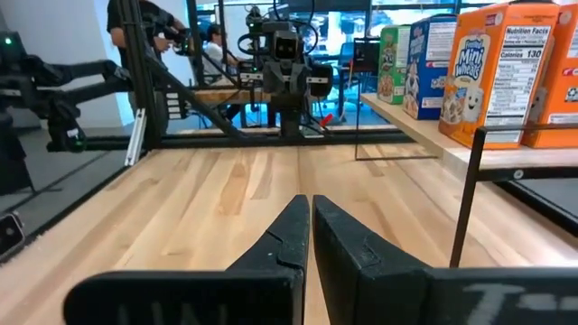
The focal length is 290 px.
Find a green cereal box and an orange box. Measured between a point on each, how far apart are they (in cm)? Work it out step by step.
Green cereal box: at (394, 46), depth ≈ 46.2 cm
Orange box: at (502, 40), depth ≈ 23.2 cm
Gap across the image ≈ 8.5 cm
Depth gap = 46.2 - 23.2 = 23.0 cm
Distance = sqrt(gap across the image^2 + depth gap^2) = sqrt(8.5^2 + 23.0^2) = 24.5 cm
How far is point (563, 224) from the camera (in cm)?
40.7
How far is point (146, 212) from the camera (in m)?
0.47
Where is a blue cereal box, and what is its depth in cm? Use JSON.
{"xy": [432, 31], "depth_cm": 34.1}
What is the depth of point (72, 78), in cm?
73.3
